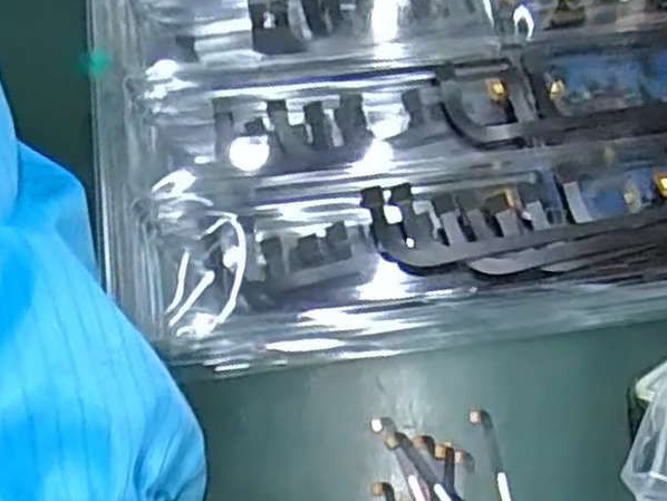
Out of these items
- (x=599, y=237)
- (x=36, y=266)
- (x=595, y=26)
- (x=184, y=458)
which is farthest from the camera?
(x=595, y=26)

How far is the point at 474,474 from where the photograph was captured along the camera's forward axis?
0.252 m

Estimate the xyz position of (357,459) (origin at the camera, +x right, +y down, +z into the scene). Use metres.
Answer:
(0.007, 0.062, 0.255)

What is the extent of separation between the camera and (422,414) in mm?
258

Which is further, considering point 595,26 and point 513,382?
point 595,26

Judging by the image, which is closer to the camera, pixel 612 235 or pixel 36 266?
pixel 36 266

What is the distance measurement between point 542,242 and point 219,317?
101 millimetres

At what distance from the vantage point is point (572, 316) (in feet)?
0.850

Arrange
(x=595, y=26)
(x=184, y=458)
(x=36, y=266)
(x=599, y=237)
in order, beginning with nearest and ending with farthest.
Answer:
(x=36, y=266) → (x=184, y=458) → (x=599, y=237) → (x=595, y=26)

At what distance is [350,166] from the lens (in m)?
0.275

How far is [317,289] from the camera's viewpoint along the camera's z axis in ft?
0.853

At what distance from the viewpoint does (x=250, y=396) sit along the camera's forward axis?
26.4 centimetres

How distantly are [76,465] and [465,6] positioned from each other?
0.199m

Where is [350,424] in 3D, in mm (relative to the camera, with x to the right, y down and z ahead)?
(6, 53, 258)

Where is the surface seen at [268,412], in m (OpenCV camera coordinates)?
(-0.020, 0.050, 0.263)

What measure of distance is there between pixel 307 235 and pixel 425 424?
0.068 metres

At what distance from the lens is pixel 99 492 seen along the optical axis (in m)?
0.198

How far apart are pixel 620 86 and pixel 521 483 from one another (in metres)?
0.136

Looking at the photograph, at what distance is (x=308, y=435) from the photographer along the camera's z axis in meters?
0.259

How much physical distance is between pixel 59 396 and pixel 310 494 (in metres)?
0.088

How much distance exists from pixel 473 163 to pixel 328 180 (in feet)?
0.152

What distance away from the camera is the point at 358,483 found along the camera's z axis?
25.2cm

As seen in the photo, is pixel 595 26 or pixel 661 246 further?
pixel 595 26
